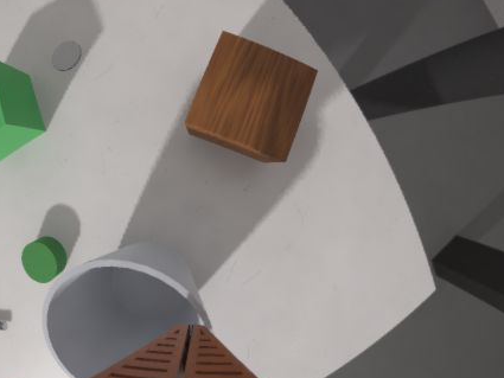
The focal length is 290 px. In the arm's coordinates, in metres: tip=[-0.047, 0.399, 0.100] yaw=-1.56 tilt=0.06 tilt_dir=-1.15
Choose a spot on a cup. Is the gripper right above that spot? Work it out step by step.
Cup: at (117, 307)
Where the gripper would land: (193, 295)
Offset right in the picture ~ -0.055 m
Offset up in the picture ~ -0.028 m
Picture right, in the arm's axes = (cos(yaw), sin(yaw)) = (cos(-1.56), sin(-1.56)) = (0.011, -1.000)
Picture up, in the arm's axes = (-sin(yaw), cos(yaw)) = (1.000, 0.011)
Move = offset right * picture right + offset up * picture up = -0.055 * (0.011, -1.000) + (-0.028) * (1.000, 0.011) = (-0.029, 0.055) m
New position = tip + move = (-0.047, 0.399) + (-0.029, 0.055) = (-0.076, 0.454) m
Distance to move = sqrt((-0.029)**2 + 0.055**2) = 0.062 m
Lined up (within 0.02 m)? 0.062 >= 0.02, so no
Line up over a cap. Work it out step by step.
Cap: at (44, 258)
Where the gripper would land: (193, 295)
Offset right in the picture ~ -0.106 m
Offset up in the picture ~ 0.009 m
Picture right, in the arm's axes = (cos(yaw), sin(yaw)) = (cos(-1.56), sin(-1.56)) = (0.011, -1.000)
Picture up, in the arm's axes = (-sin(yaw), cos(yaw)) = (1.000, 0.011)
Move = offset right * picture right + offset up * picture up = -0.106 * (0.011, -1.000) + 0.009 * (1.000, 0.011) = (0.008, 0.106) m
New position = tip + move = (-0.047, 0.399) + (0.008, 0.106) = (-0.039, 0.505) m
Distance to move = sqrt(0.008**2 + 0.106**2) = 0.106 m
Already lined up (within 0.02 m)? 0.106 >= 0.02, so no
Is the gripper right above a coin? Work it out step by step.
Coin: at (67, 56)
Where the gripper would land: (193, 295)
Offset right in the picture ~ -0.095 m
Offset up in the picture ~ 0.152 m
Picture right, in the arm's axes = (cos(yaw), sin(yaw)) = (cos(-1.56), sin(-1.56)) = (0.011, -1.000)
Picture up, in the arm's axes = (-sin(yaw), cos(yaw)) = (1.000, 0.011)
Move = offset right * picture right + offset up * picture up = -0.095 * (0.011, -1.000) + 0.152 * (1.000, 0.011) = (0.151, 0.097) m
New position = tip + move = (-0.047, 0.399) + (0.151, 0.097) = (0.104, 0.496) m
Distance to move = sqrt(0.151**2 + 0.097**2) = 0.179 m
Lined up (within 0.02 m)? 0.179 >= 0.02, so no
